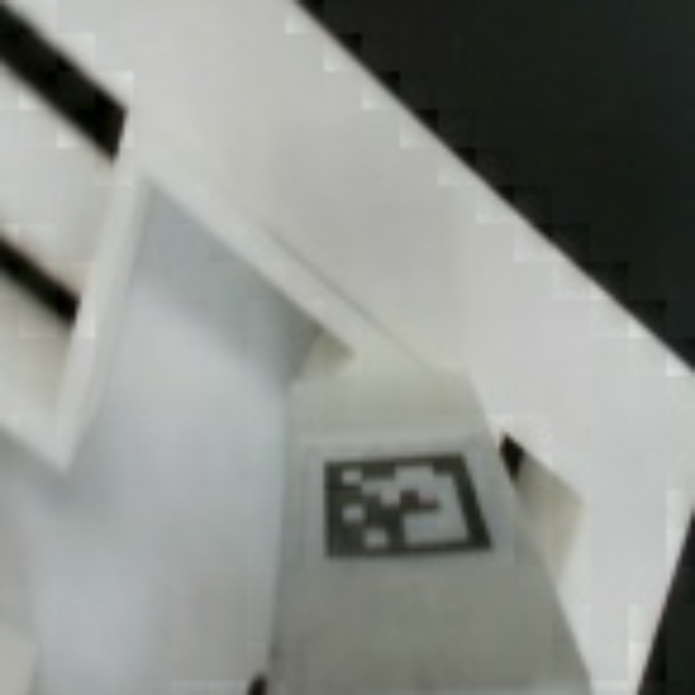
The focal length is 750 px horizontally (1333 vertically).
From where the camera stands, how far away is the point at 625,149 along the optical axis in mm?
159

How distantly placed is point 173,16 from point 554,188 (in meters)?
0.082

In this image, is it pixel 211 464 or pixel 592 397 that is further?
pixel 211 464

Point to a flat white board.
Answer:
[402,178]

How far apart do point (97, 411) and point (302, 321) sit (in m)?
0.043

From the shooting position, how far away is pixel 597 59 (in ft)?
0.512

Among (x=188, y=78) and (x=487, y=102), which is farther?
(x=487, y=102)

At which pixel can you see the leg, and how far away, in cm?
[411,559], 8.1 cm

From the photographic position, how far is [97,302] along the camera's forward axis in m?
0.128

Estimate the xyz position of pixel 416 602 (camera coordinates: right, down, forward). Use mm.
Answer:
(7, 15, 76)

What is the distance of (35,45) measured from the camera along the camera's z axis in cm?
14.6

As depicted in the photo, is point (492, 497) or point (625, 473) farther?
point (625, 473)

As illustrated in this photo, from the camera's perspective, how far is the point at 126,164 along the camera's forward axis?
0.408 feet

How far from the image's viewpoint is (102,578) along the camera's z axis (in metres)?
0.159

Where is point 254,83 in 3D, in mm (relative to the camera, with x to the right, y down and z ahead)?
(-15, -24, 122)

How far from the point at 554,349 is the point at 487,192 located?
2.0cm

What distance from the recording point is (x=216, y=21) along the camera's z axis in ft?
0.395

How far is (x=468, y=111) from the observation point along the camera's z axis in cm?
15.5
